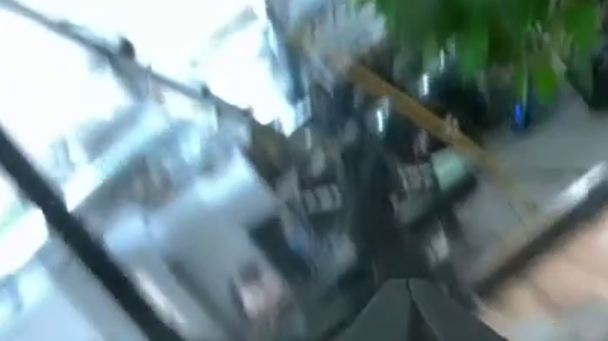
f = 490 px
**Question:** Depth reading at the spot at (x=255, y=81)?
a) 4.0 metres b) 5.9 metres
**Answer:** a

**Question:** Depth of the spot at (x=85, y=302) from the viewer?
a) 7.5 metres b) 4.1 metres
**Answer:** b

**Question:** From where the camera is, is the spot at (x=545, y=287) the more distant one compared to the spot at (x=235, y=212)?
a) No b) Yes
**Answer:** a

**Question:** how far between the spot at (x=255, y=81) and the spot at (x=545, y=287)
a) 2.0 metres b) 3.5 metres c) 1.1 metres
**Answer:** b

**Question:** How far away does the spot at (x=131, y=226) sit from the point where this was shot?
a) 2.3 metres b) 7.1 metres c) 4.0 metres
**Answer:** c

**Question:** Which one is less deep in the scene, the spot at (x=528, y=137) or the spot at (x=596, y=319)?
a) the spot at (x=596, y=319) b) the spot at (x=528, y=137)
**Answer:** a

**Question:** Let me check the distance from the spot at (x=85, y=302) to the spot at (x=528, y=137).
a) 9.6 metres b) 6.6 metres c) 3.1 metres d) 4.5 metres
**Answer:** d

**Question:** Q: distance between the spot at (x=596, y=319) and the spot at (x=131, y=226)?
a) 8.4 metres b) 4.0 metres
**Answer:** b

